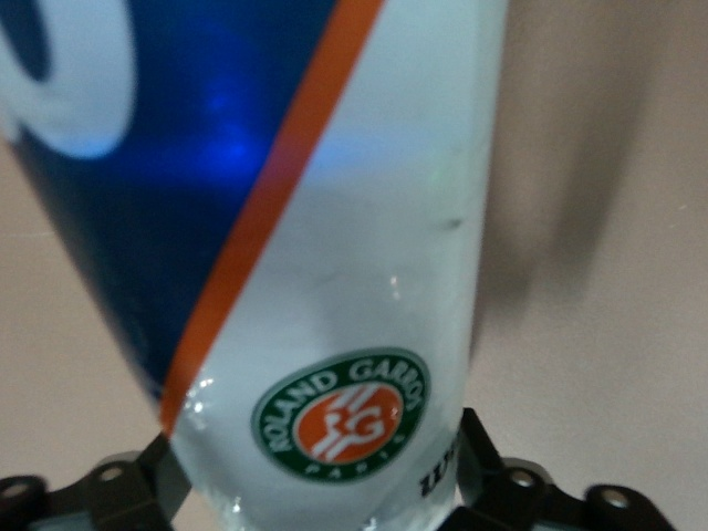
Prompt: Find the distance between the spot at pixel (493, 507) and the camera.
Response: Close to 9.4cm.

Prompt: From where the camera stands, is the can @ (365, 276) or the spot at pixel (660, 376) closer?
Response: Going with the can @ (365, 276).

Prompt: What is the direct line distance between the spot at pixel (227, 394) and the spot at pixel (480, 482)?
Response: I'd say 8.0cm.

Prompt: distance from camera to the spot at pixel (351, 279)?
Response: Close to 6.5cm.

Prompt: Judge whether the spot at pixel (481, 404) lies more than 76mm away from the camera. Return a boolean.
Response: True

